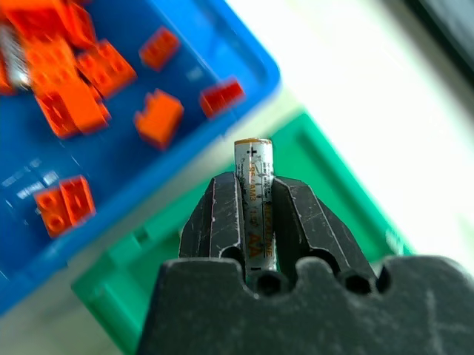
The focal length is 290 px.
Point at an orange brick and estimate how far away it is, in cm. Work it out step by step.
Pixel: (157, 125)
Edges: (146, 140), (171, 96)
Size in pixels = sqrt((171 - 146)**2 + (140 - 96)**2) = 51 px
Real size ~ 3.6 cm
Depth = focal length * real size / size in pixels = 290 * 3.6 / 51 = 20.5 cm
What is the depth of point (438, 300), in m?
0.053
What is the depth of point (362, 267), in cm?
6.4
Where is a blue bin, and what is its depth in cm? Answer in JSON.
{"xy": [124, 169], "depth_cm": 20.6}
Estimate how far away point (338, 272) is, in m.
0.063
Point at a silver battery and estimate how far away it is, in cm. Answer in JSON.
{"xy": [13, 64], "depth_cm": 19.7}
